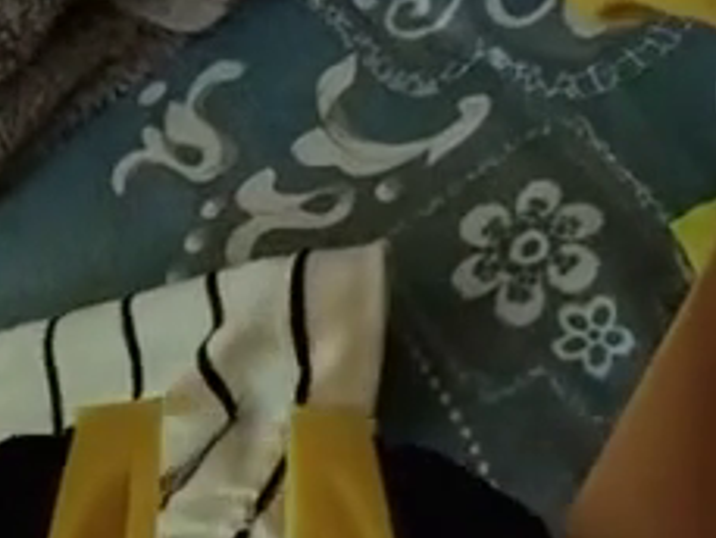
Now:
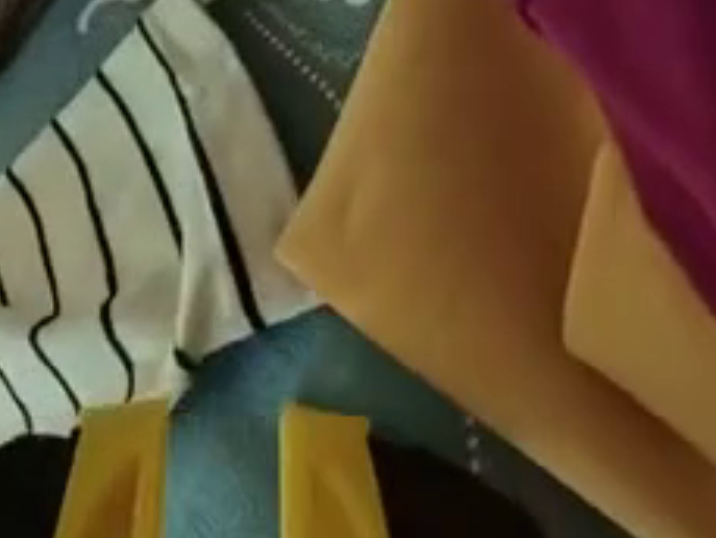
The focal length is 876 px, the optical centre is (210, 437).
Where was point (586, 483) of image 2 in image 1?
out of view
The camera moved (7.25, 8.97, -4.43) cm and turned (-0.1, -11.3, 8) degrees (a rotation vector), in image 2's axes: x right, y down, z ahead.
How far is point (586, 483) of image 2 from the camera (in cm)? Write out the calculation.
In image 1: out of view, so can't triangulate
Estimated depth: about 16.3 cm
